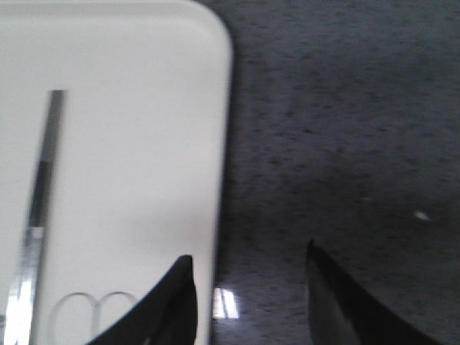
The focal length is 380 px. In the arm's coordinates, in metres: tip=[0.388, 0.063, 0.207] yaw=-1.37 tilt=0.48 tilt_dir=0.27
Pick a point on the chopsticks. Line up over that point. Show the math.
Chopsticks: pixel (41, 177)
Spot straight below the gripper: (258, 253)
Gap right in the image ≈ -0.118 m
Gap up in the image ≈ 0.043 m
Image right, in the arm's axes = (cos(yaw), sin(yaw)) = (cos(-1.37), sin(-1.37)) = (0.199, -0.980)
Image up, in the arm's axes = (-sin(yaw), cos(yaw)) = (0.980, 0.199)
Move = gap right × image right + gap up × image up = -0.118 × (0.199, -0.980) + 0.043 × (0.980, 0.199) = (0.019, 0.124) m
New position = tip + move = (0.388, 0.063) + (0.019, 0.124) = (0.407, 0.187) m
Distance to move = √(0.019² + 0.124²) = 0.125 m
Lined up already (within 0.02 m)? 0.125 ≥ 0.02, so no
